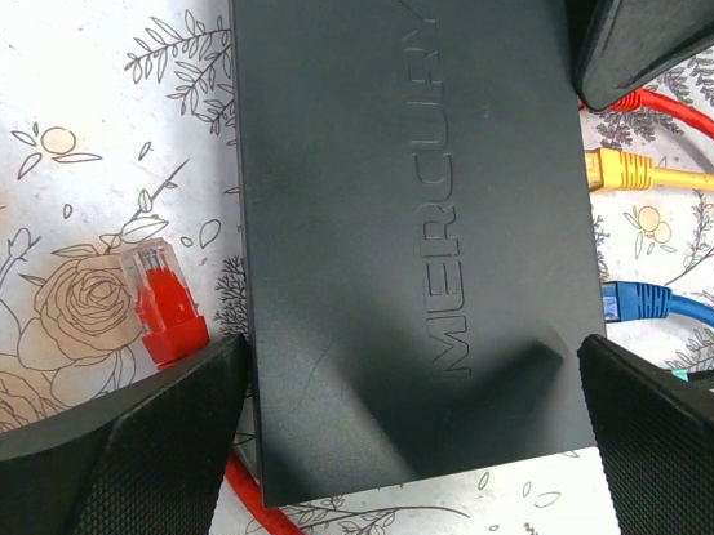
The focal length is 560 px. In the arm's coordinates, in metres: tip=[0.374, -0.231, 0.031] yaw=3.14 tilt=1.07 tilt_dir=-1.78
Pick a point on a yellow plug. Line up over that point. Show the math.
Yellow plug: at (617, 169)
Going straight down, the gripper lands at: (416, 341)
Offset right in the picture ≈ 0.071 m
Offset up in the picture ≈ 0.057 m
Picture right, in the arm's axes = (cos(yaw), sin(yaw)) = (cos(3.14), sin(3.14)) = (-1.000, 0.002)
Picture up, in the arm's axes = (-sin(yaw), cos(yaw)) = (-0.002, -1.000)
Move = offset right · picture right + offset up · picture up = 0.071 · (-1.000, 0.002) + 0.057 · (-0.002, -1.000) = (-0.071, -0.057) m
New position = tip + move = (0.374, -0.231) + (-0.071, -0.057) = (0.303, -0.288) m
Distance to move = √((-0.071)² + (-0.057)²) = 0.091 m
Lined up before the move (within 0.02 m)? 0.091 ≥ 0.02, so no
